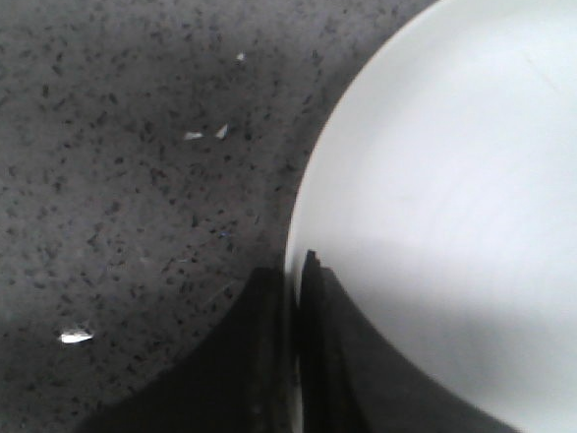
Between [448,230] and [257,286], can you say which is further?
[448,230]

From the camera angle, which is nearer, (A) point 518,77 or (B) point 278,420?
(B) point 278,420

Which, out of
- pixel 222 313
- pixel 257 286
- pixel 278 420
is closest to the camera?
pixel 278 420

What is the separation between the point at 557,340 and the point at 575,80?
3.13 inches

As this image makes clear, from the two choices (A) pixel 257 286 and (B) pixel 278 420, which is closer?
(B) pixel 278 420

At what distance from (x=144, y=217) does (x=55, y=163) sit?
27 mm

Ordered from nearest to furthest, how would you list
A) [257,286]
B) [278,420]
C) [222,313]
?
[278,420] → [257,286] → [222,313]

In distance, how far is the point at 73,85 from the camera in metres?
0.132

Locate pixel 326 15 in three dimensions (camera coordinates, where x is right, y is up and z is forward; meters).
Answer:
(0.011, 0.060, 0.141)

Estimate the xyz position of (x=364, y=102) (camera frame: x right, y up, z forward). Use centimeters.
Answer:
(2.2, 3.3, 13.9)

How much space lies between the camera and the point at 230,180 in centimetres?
13.5

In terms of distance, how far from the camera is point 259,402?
0.067 m

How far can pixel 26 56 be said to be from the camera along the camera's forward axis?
0.431 feet

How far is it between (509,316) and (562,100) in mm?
68

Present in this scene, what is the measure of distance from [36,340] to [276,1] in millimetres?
114

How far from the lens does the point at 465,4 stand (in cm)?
13.6

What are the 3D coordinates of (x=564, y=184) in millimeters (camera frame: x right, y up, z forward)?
(85, 10, 148)

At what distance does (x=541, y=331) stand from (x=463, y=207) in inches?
1.70

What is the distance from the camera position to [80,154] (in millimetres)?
131

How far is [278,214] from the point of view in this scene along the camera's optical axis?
136 mm

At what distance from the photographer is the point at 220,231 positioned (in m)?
0.134

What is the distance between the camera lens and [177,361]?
0.130 meters

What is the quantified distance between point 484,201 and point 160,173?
95 mm
